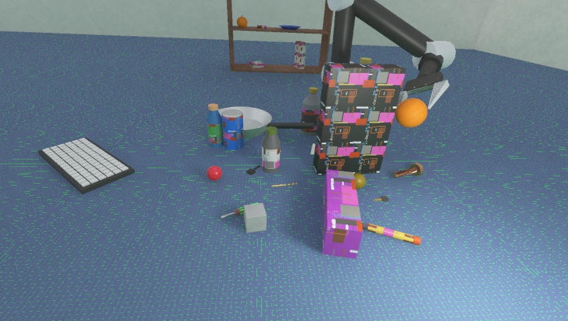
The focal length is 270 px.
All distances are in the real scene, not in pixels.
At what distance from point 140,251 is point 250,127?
62.1 centimetres

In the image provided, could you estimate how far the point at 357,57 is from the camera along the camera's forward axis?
2584mm

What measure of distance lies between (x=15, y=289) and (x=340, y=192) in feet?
1.962

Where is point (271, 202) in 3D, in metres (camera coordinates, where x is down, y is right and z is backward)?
(0.103, -0.030, -0.673)

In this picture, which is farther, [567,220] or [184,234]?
[567,220]

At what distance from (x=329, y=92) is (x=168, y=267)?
511 millimetres

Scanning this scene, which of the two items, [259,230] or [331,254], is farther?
[259,230]

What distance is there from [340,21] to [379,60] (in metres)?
1.776

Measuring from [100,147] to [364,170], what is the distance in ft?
2.639

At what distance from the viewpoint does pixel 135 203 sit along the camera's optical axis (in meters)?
0.646

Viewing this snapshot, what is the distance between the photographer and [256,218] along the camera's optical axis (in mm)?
566

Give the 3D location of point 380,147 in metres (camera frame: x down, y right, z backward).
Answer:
(-0.035, 0.271, -0.766)

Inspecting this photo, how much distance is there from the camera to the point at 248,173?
0.776 m

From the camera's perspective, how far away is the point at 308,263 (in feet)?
1.706

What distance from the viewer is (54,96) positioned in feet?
4.153

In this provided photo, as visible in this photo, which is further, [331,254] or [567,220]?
[567,220]

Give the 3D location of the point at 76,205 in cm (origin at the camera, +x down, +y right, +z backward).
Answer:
(10.4, -47.6, -63.1)

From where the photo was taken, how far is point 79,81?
150.0 cm

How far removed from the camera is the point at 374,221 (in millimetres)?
629

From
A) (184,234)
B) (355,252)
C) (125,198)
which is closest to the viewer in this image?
(355,252)

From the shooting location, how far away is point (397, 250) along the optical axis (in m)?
0.556

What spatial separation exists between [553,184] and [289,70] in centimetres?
152.4

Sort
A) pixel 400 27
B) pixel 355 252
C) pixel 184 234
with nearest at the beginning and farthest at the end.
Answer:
pixel 355 252, pixel 184 234, pixel 400 27
